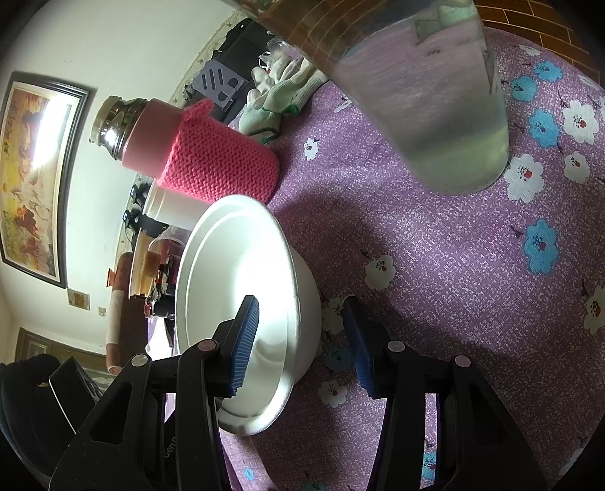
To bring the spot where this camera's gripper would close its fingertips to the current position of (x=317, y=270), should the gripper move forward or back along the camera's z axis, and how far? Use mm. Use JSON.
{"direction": "forward", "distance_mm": 27}

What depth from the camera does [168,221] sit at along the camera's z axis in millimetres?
273

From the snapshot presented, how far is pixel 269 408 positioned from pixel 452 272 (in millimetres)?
106

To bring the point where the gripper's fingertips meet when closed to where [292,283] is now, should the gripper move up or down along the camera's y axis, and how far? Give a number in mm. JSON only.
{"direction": "up", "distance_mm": 22}

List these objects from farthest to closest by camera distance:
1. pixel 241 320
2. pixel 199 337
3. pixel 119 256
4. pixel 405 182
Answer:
pixel 119 256 → pixel 199 337 → pixel 405 182 → pixel 241 320

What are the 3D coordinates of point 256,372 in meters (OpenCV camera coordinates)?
(-0.032, 0.093, 0.152)

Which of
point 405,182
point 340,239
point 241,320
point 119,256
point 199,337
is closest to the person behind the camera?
point 241,320

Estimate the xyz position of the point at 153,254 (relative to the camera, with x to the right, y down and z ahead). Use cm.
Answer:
(-19.4, 1.0, 26.5)

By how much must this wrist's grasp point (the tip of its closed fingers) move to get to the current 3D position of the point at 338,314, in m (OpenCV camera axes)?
(0.022, 0.004, 0.005)

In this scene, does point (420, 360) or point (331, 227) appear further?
point (331, 227)

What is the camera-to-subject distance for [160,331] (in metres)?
0.45

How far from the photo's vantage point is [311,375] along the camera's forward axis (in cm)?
13.6

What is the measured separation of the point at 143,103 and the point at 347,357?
24.1cm

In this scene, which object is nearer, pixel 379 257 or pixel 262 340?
pixel 379 257

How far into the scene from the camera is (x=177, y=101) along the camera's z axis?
3.380 ft

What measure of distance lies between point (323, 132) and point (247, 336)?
17.4 centimetres

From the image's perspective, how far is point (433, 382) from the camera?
61 mm

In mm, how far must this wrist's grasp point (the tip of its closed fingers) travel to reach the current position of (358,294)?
34

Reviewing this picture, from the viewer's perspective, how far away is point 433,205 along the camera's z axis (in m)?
0.11

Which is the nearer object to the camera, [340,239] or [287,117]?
[340,239]

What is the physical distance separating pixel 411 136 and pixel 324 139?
12.2 centimetres

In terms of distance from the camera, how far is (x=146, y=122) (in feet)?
0.44

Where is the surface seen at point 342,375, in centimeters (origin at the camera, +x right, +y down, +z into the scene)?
(2.5, 7.5, 12.0)

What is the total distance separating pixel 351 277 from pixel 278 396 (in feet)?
0.26

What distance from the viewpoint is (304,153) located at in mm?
201

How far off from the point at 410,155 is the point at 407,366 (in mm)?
83

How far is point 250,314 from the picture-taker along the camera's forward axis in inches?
4.19
